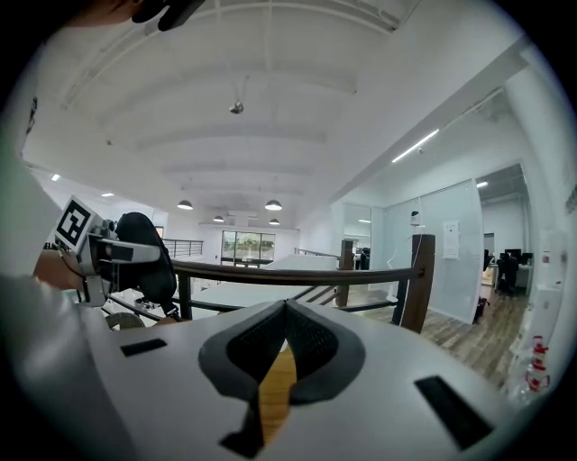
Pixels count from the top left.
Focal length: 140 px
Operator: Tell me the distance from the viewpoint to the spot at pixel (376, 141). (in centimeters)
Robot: 117.6 centimeters
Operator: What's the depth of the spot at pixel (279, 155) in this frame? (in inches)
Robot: 132.9 inches
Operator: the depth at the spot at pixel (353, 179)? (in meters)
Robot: 1.754 meters
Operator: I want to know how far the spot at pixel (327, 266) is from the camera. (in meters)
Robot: 2.193 meters
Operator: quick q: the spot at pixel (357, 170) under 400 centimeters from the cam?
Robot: yes
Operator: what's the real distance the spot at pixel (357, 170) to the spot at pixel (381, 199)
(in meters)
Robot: 2.329 meters
